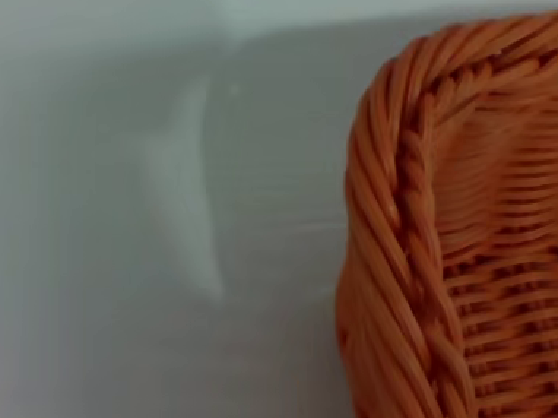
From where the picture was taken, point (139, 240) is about 25 centimeters away.
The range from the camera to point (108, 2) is 27 centimeters.
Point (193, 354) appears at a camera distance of 25 centimeters.
